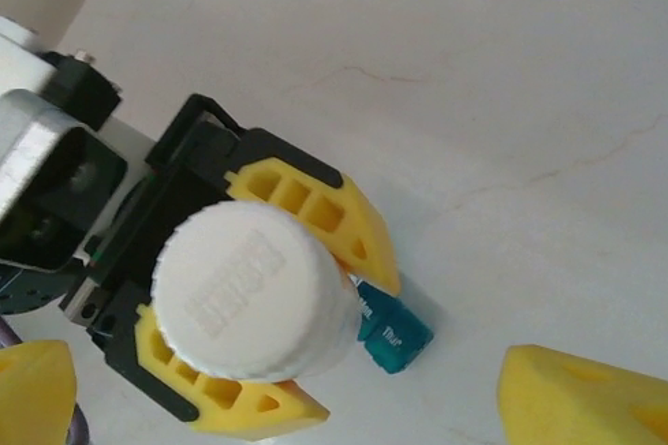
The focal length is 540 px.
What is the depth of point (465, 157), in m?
0.393
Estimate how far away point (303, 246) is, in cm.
12.3
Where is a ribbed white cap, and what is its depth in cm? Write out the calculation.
Position in the image: (256, 305)
Endpoints: (182, 358), (319, 241)
Apparent size = sqrt((319 - 182)^2 + (358 - 241)^2) = 180 px
Physical size: about 4.0 cm
Distance from the camera = focal length * physical size / apparent size = 540 * 4.0 / 180 = 12.0 cm
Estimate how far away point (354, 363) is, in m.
0.388
